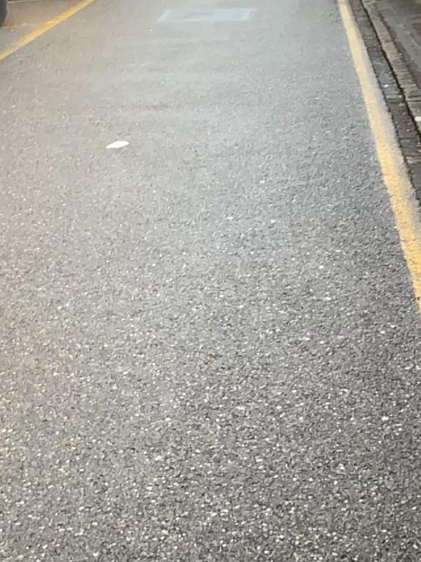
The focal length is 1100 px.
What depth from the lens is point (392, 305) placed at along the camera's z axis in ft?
13.6

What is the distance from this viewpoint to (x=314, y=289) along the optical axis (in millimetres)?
4261

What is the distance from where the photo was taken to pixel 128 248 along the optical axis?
4.67 m

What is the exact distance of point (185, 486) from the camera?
2.91 m

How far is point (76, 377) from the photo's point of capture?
140 inches

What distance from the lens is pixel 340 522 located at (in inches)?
108

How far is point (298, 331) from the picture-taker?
3889 mm
